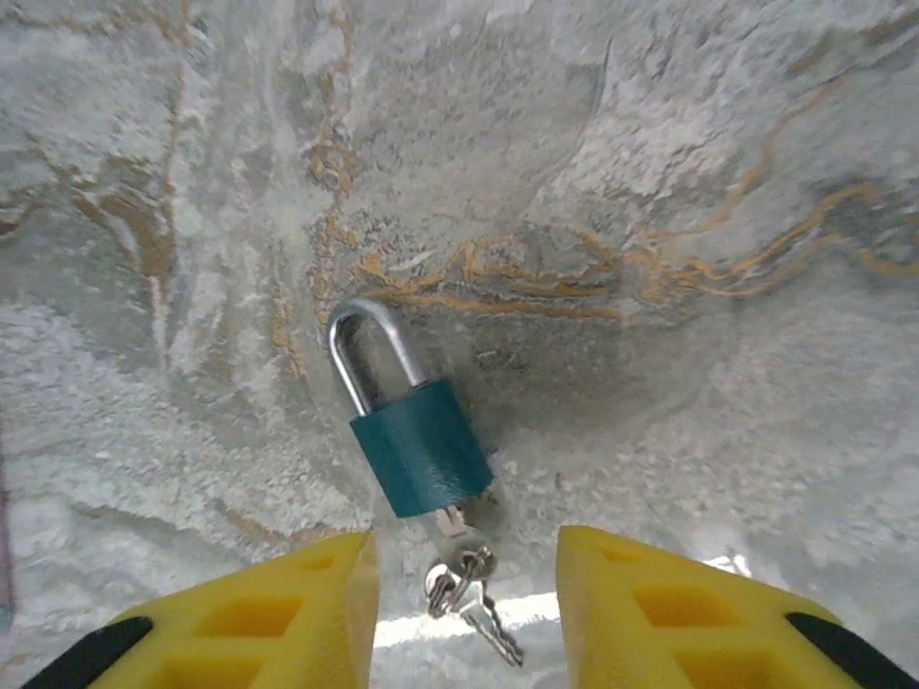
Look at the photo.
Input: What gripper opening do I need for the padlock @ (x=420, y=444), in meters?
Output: 0.023
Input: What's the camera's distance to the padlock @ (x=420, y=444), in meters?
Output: 0.116
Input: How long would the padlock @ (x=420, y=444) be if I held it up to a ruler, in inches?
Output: 2.0
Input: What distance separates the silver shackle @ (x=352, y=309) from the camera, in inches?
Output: 5.0
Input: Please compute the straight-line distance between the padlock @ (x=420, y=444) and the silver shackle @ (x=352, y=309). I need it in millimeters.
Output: 34
